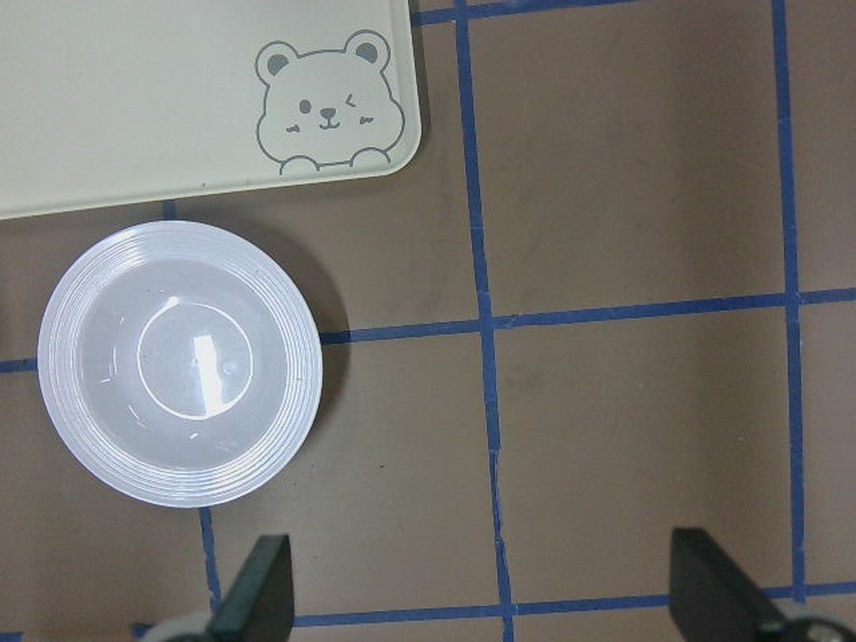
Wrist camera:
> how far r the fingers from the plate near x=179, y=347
Around 0.406 metres, I'd say.
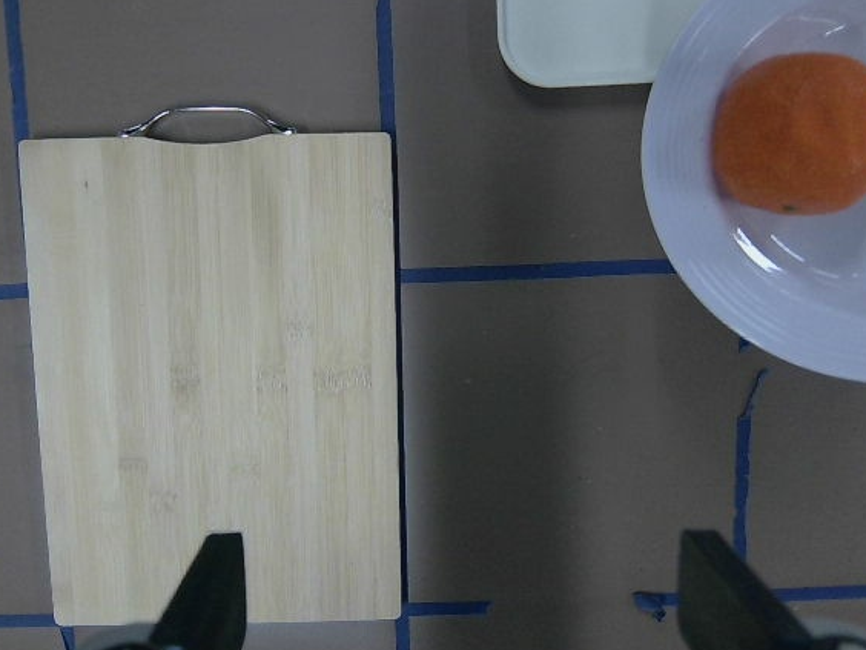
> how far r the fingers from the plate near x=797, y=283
Around 0.347 metres, I'd say.
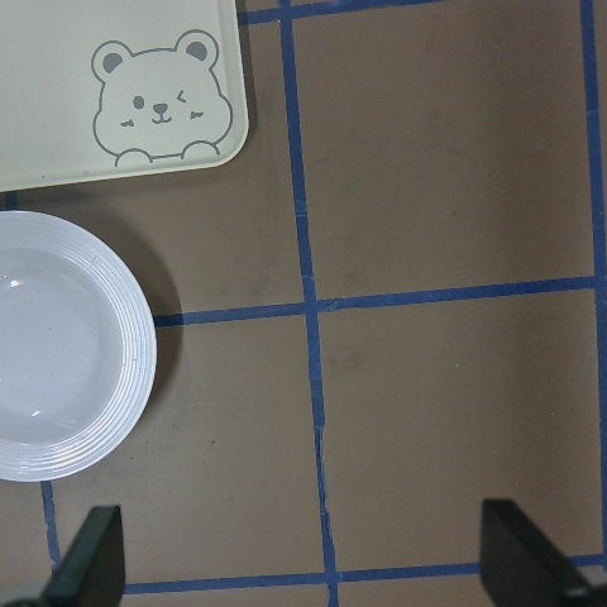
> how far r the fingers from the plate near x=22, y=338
Around 0.405 metres, I'd say.
